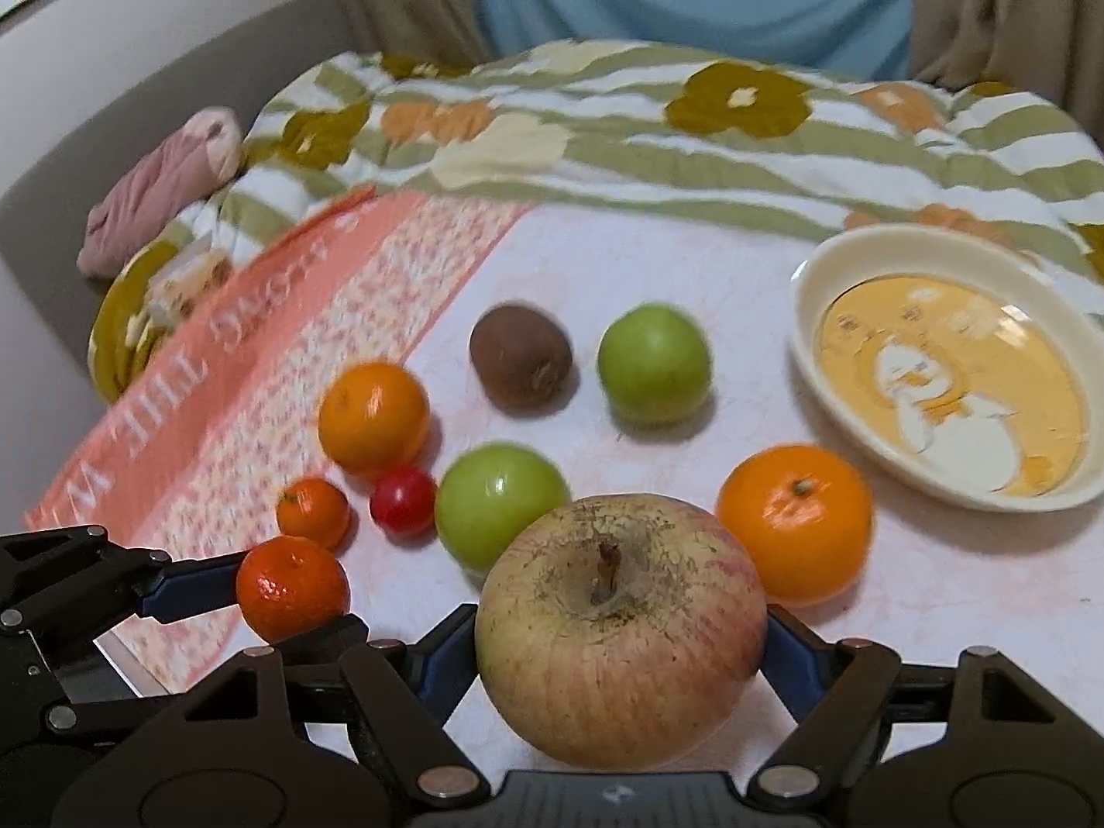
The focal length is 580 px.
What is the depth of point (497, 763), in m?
0.193
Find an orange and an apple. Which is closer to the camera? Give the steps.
Orange: pixel (799, 508), depth: about 18.8 cm
Apple: pixel (622, 617), depth: about 10.7 cm
Depths: 10.7 < 18.8
Closer: apple
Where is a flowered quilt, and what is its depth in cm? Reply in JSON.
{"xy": [644, 127], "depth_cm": 81.4}
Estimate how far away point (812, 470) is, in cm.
19.4
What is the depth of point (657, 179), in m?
0.732
